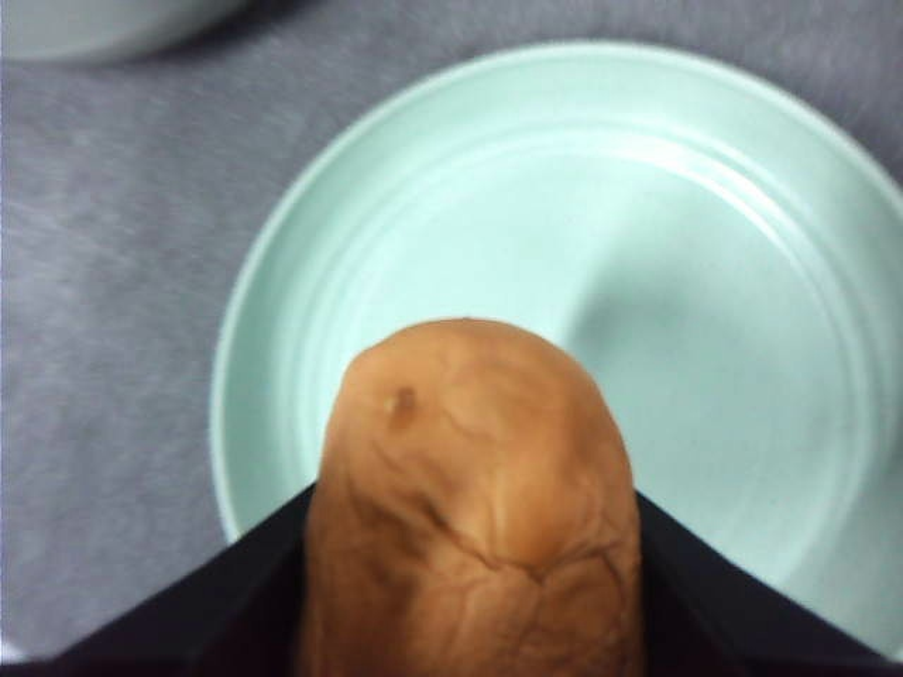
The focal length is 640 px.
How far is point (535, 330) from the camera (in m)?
0.191
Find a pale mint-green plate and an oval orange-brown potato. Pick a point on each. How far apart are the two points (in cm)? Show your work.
Pale mint-green plate: pixel (635, 203), depth ≈ 18.7 cm
Oval orange-brown potato: pixel (471, 536), depth ≈ 7.7 cm
Difference across the image ≈ 8.0 cm
Depth difference = 18.7 - 7.7 = 11.0 cm
Total distance = √(difference across the image² + depth difference²) = √(8.0² + 11.0²) = 13.6 cm
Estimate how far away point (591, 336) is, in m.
0.186
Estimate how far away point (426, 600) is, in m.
0.075
